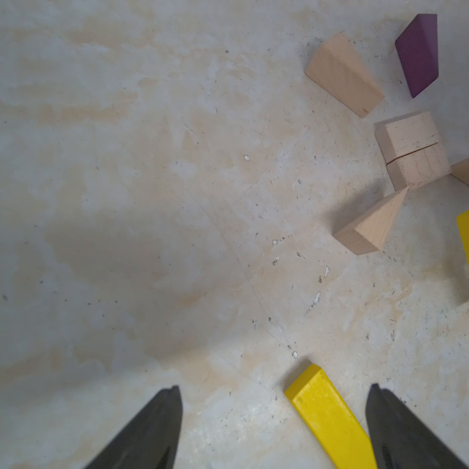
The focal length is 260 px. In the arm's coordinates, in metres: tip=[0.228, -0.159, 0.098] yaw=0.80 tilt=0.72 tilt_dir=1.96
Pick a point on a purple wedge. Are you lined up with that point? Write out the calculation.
Purple wedge: pixel (417, 55)
Where the gripper would land if lowered straight down: (221, 346)
Error right in the image ≈ 0.171 m
Error up in the image ≈ 0.236 m
Image right, in the arm's axes = (cos(yaw), sin(yaw)) = (cos(0.80), sin(0.80)) = (0.697, 0.717)
Image up, in the arm's axes = (-sin(yaw), cos(yaw)) = (-0.717, 0.697)
Move = error right × image right + error up × image up = 0.171 × (0.697, 0.717) + 0.236 × (-0.717, 0.697) = (-0.050, 0.287) m
New position = tip + move = (0.228, -0.159) + (-0.050, 0.287) = (0.178, 0.128) m
Distance to move = √((-0.050)² + 0.287²) = 0.291 m
Lined up (within 0.02 m)? 0.291 ≥ 0.02, so no
